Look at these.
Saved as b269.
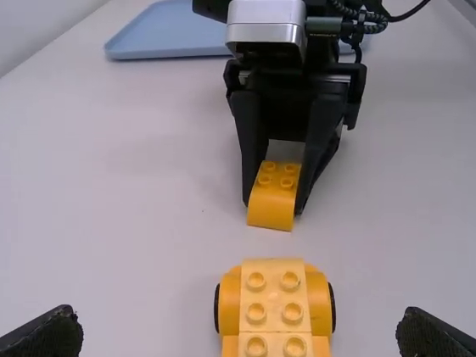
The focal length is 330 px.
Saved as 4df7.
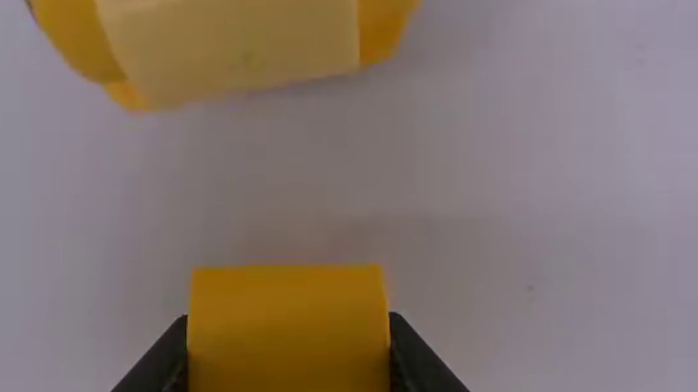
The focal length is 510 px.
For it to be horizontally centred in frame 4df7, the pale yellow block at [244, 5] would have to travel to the right.
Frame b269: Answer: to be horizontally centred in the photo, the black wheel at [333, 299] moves left.
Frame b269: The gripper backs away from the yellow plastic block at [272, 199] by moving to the left.
